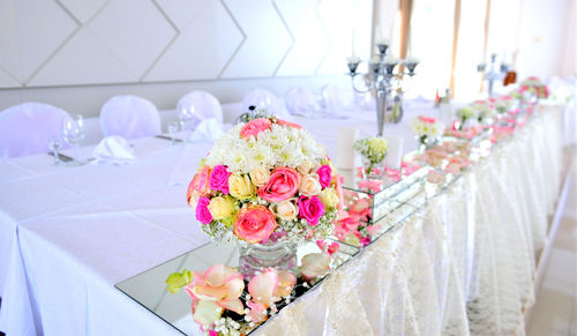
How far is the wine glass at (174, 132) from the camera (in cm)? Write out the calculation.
Opposite edges: (171, 121), (174, 142)
Actual size ≈ 12.3 cm
Size in pixels = √((174 - 171)² + (142 - 121)²) = 21 px
Focal length ≈ 390 px
Depth = focal length × actual size / size in pixels = 390 × 12.3 / 21 = 228.4 cm
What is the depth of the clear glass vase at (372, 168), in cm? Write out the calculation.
Opposite edges: (363, 168), (384, 168)
Actual size ≈ 7.6 cm
Size in pixels = 384 - 363 = 21 px
Depth = focal length × actual size / size in pixels = 390 × 7.6 / 21 = 141.1 cm
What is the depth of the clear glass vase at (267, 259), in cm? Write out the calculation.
Opposite edges: (238, 262), (296, 259)
Actual size ≈ 11.6 cm
Size in pixels = √((296 - 238)² + (262 - 259)²) = 58 px
Depth = focal length × actual size / size in pixels = 390 × 11.6 / 58 = 78.0 cm
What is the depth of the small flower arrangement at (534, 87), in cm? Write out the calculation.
Opposite edges: (523, 80), (548, 96)
Actual size ≈ 31.6 cm
Size in pixels = √((548 - 523)² + (96 - 80)²) = 30 px
Depth = focal length × actual size / size in pixels = 390 × 31.6 / 30 = 410.8 cm
